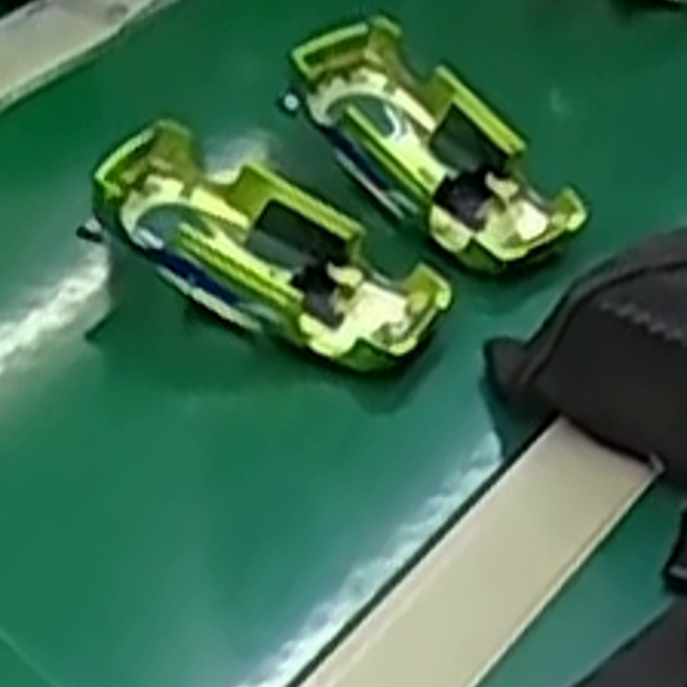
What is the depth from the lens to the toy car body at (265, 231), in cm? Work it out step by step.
Edge pixels: (103, 159), (421, 348)
True span parallel to the image plane ≈ 13.7 cm
Span in the image = sqrt((421 - 103)^2 + (348 - 159)^2) = 370 px
Focal length ≈ 1860 px
Depth = focal length * true span / span in the image = 1860 * 13.7 / 370 = 68.9 cm
